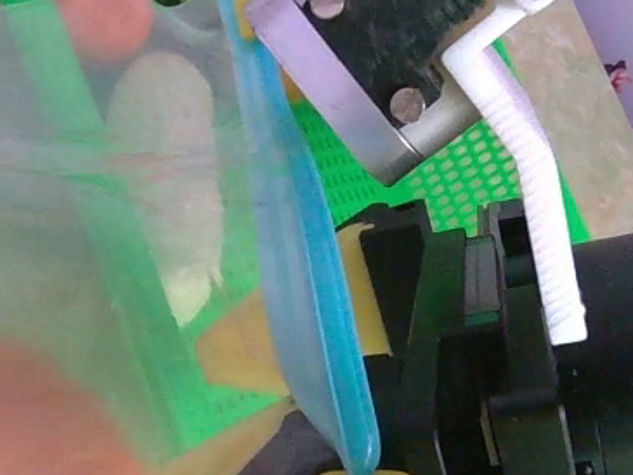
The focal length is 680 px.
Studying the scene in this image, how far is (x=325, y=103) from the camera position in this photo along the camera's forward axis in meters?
0.111

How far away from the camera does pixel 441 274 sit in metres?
0.131

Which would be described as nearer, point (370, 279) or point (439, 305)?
point (439, 305)

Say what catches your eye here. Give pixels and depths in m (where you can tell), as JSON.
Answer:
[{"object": "light-blue zipper", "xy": [304, 255], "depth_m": 0.101}, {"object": "clear zip-top bag", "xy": [9, 184]}]

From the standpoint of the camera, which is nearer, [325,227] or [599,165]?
[325,227]

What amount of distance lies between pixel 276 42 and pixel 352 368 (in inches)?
2.08

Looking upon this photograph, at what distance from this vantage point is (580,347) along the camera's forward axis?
0.391 ft

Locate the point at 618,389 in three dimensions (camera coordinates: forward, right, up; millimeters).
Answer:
(115, 53, -26)

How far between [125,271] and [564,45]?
0.567 metres

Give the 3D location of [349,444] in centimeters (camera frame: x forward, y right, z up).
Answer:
(8.9, 0.4, -2.7)

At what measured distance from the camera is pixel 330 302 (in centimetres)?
9.7

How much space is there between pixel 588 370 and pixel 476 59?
58 mm

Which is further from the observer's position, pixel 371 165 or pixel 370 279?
pixel 370 279

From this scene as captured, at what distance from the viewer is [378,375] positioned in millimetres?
104

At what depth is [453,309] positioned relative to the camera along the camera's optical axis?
117 millimetres

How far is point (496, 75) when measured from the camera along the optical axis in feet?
0.344

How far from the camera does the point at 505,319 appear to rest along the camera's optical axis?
111 millimetres

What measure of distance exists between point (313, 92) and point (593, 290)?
64mm
